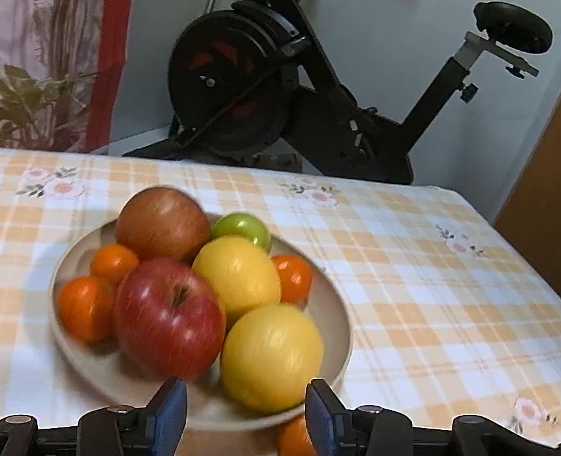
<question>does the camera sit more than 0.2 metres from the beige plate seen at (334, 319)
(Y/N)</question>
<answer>Y.</answer>
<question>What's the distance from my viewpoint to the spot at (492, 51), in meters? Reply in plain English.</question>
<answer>Estimated at 1.00 metres.</answer>
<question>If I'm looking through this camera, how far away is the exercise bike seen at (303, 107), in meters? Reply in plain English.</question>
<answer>It's 1.32 metres away.</answer>
